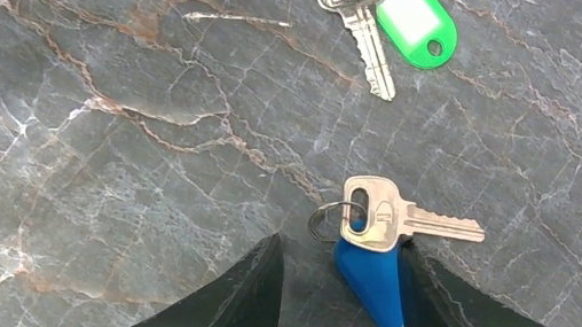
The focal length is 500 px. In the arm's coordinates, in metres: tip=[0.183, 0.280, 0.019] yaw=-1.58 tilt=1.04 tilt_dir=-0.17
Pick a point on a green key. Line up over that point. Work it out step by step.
Green key: pixel (416, 22)
Going straight down, the gripper lands at: (332, 247)
Gap right in the image ≈ 0.028 m
Gap up in the image ≈ 0.077 m
Image right, in the arm's axes = (cos(yaw), sin(yaw)) = (cos(-1.58), sin(-1.58)) = (-0.009, -1.000)
Image up, in the arm's axes = (-sin(yaw), cos(yaw)) = (1.000, -0.009)
Move = gap right × image right + gap up × image up = 0.028 × (-0.009, -1.000) + 0.077 × (1.000, -0.009) = (0.077, -0.029) m
Goal = tip + move = (0.183, 0.280) + (0.077, -0.029) = (0.260, 0.251) m
Distance to move = √(0.077² + (-0.029)²) = 0.082 m
Already lined up (within 0.02 m)? 0.082 ≥ 0.02, so no
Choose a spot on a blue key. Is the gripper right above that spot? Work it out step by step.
Blue key: pixel (369, 269)
Going straight down, the gripper lands at: (332, 247)
Gap right in the image ≈ 0.011 m
Gap up in the image ≈ -0.007 m
Image right, in the arm's axes = (cos(yaw), sin(yaw)) = (cos(-1.58), sin(-1.58)) = (-0.009, -1.000)
Image up, in the arm's axes = (-sin(yaw), cos(yaw)) = (1.000, -0.009)
Move = gap right × image right + gap up × image up = 0.011 × (-0.009, -1.000) + (-0.007) × (1.000, -0.009) = (-0.007, -0.011) m
Goal = tip + move = (0.183, 0.280) + (-0.007, -0.011) = (0.176, 0.269) m
Distance to move = √((-0.007)² + (-0.011)²) = 0.013 m
Lined up (within 0.02 m)? 0.013 < 0.02, so yes
